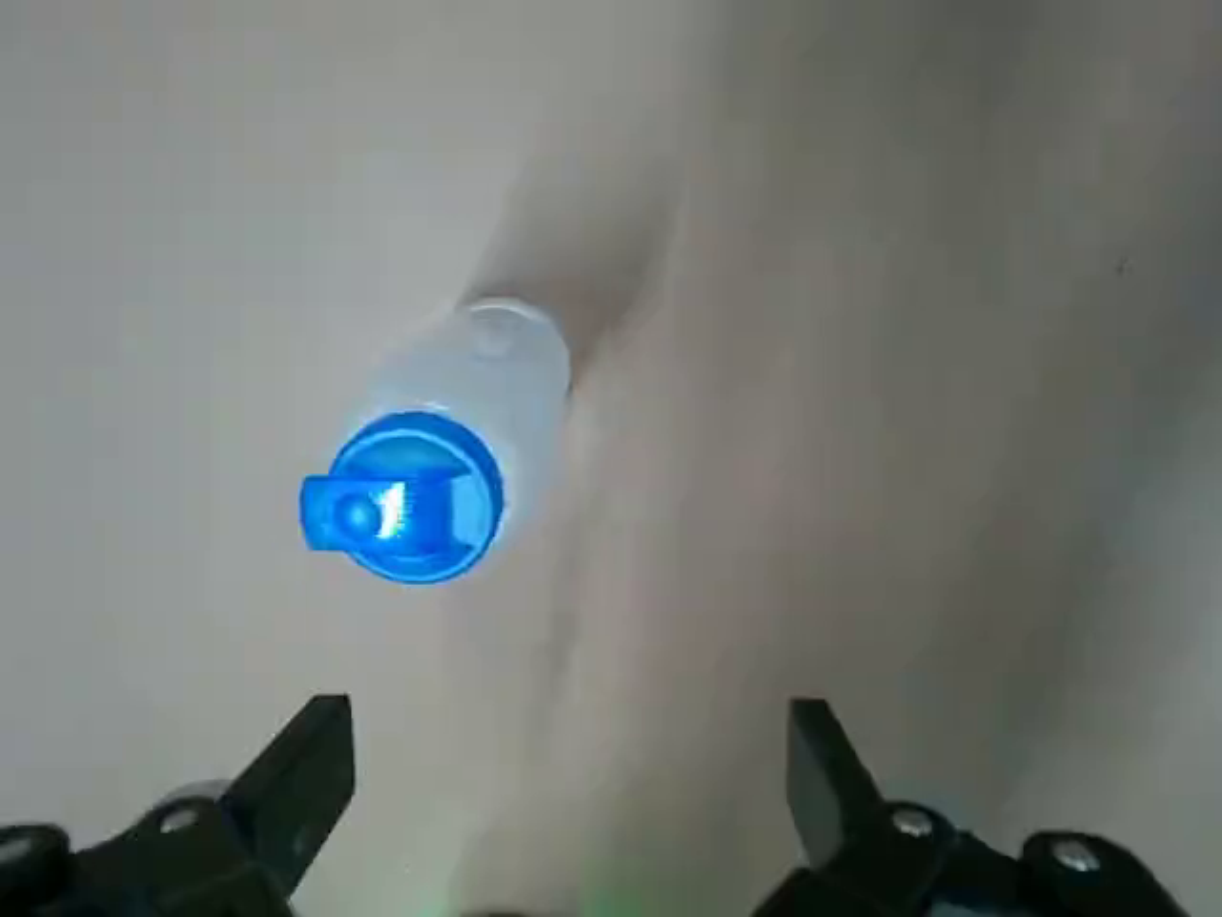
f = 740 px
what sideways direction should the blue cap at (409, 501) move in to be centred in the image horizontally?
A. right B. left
A
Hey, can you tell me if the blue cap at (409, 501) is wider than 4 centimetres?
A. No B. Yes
B
